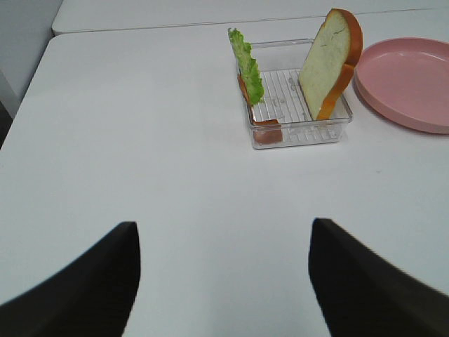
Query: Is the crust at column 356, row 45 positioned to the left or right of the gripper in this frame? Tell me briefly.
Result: The crust at column 356, row 45? right.
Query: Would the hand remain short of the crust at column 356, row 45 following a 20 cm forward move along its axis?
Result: Yes.
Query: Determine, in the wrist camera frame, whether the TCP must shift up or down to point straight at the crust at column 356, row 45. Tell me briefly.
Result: Direction: up.
